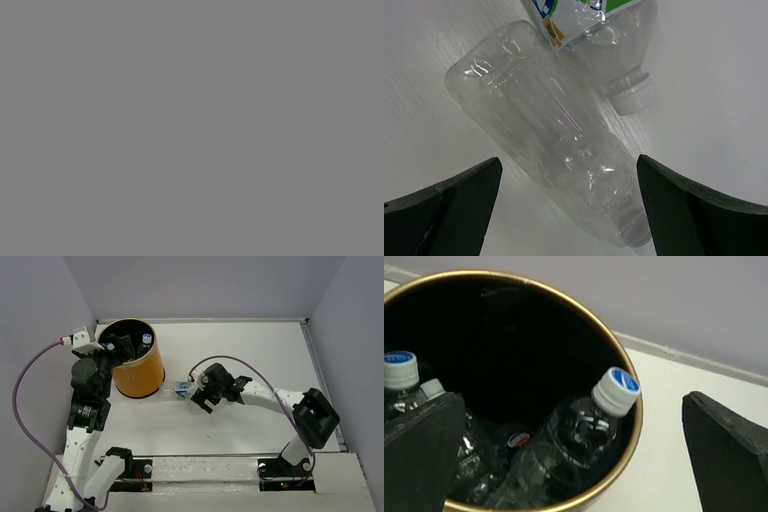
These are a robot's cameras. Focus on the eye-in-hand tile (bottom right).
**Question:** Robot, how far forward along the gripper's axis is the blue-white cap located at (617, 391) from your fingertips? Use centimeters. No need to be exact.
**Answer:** Roughly 8 cm.

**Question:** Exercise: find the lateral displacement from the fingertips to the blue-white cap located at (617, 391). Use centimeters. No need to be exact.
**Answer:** 3 cm to the right, roughly.

